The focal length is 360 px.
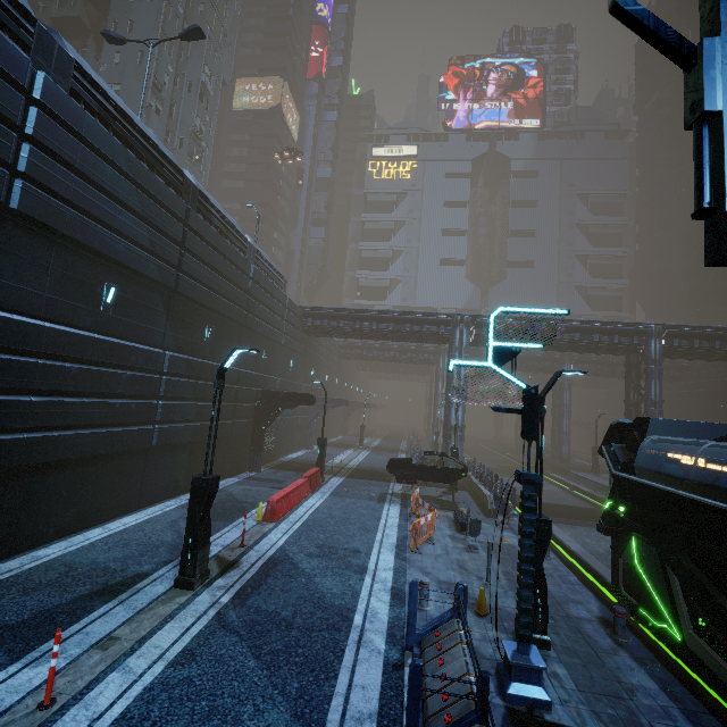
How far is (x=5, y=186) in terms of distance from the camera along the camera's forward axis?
8.20 m

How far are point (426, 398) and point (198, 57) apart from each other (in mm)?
59432

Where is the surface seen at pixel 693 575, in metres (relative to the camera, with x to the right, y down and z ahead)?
(6.05, 3.88, 6.66)

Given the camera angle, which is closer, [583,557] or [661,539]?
[661,539]

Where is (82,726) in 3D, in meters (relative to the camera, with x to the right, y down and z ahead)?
(-3.72, 4.80, 4.80)

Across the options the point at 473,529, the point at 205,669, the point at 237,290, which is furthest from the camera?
the point at 237,290

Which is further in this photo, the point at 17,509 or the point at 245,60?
the point at 245,60

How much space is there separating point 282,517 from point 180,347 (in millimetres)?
8027

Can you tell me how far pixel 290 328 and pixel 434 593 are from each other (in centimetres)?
2141

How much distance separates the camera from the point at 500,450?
176 ft

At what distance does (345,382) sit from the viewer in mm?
52969

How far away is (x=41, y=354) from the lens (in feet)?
30.6

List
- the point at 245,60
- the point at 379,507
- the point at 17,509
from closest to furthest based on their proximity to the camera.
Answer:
the point at 17,509
the point at 379,507
the point at 245,60

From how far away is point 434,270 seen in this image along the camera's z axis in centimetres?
7019

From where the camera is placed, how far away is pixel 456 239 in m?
70.4

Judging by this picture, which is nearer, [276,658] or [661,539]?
[276,658]

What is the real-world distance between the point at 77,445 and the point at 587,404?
70076 millimetres

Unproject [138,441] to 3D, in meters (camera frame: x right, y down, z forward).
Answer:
(-7.92, 2.73, 12.77)

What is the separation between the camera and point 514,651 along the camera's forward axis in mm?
6184

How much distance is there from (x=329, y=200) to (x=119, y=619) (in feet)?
241

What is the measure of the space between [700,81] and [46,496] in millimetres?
14073

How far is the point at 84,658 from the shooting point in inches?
235

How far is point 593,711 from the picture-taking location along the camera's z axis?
579 cm
